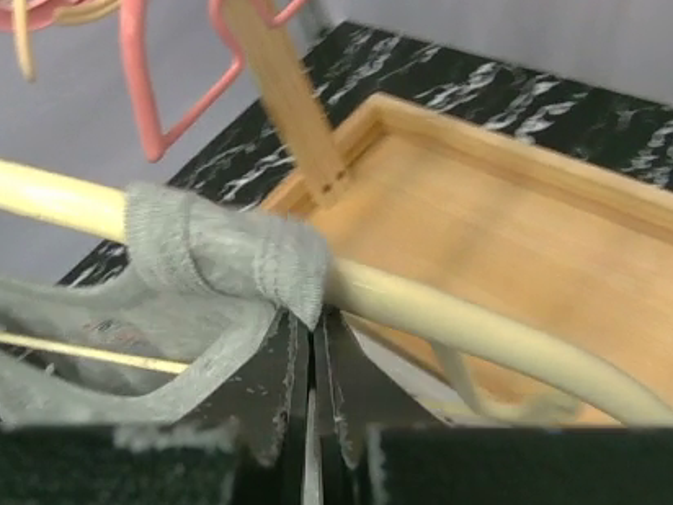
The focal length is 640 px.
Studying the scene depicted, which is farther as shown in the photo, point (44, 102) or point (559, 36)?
point (44, 102)

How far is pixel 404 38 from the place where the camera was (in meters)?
0.864

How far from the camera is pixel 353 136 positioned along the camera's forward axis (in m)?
0.717

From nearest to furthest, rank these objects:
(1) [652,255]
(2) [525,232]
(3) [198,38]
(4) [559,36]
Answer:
(1) [652,255] < (2) [525,232] < (4) [559,36] < (3) [198,38]

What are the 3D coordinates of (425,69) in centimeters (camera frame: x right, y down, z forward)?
(11.3, -23.3, 81.0)

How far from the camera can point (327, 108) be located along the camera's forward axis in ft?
2.711

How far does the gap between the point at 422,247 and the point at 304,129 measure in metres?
0.165

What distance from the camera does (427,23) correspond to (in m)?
0.821

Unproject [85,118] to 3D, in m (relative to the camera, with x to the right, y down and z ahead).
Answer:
(-0.319, -0.171, 0.800)

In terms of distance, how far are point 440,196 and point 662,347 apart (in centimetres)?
25.5

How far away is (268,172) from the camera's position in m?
0.787

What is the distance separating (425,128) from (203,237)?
58.7 centimetres

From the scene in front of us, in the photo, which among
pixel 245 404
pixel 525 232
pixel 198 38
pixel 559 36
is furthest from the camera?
pixel 198 38

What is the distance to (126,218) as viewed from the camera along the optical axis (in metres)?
0.137

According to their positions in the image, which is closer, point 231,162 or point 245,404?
point 245,404

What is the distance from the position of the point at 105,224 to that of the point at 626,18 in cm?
61.5

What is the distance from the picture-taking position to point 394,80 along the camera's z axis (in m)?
0.817

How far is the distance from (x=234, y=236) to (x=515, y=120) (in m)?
0.629

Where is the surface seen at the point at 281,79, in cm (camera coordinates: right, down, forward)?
(-5.1, -16.0, 58.4)

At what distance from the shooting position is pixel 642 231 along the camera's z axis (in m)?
0.563

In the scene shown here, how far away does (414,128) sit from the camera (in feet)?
2.319

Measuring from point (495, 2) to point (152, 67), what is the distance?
0.441 meters

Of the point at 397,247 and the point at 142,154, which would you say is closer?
the point at 397,247
